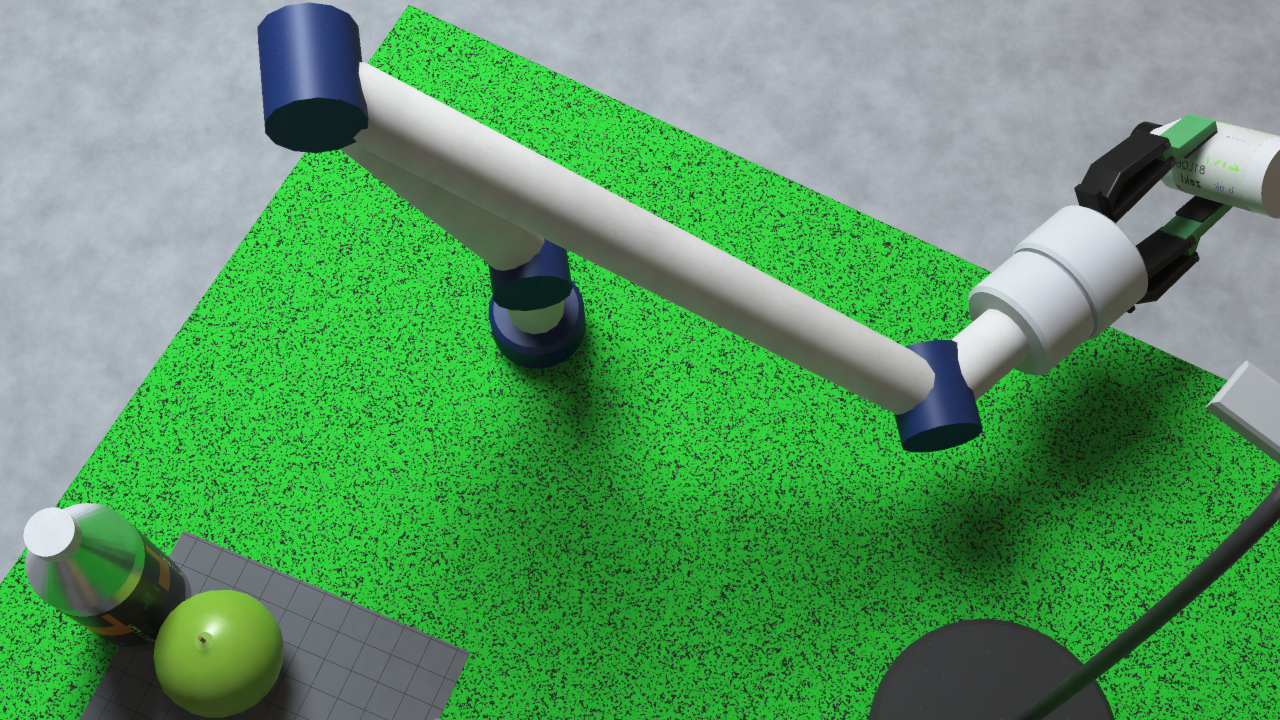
Prompt: What's the as-the-crow-flies distance from the bottle seen at x=1229, y=168 to the surface at x=1018, y=264 (cm)?
Response: 16.2

Prompt: Compute the depth of the surface at x=1159, y=304 in camera coordinates. Use cm.
Response: 207.0

Prompt: Quick one: depth of the bottle seen at x=1229, y=168 (cm)?
Response: 102.9

Prompt: Give me the depth of the surface at x=313, y=158. Use cm.
Response: 120.7

Prompt: Say the depth of the surface at x=1018, y=264. Use cm.
Response: 101.0

Prompt: Please verify whether the lens is less than 70 cm from the surface at x=250, y=594.
Response: no

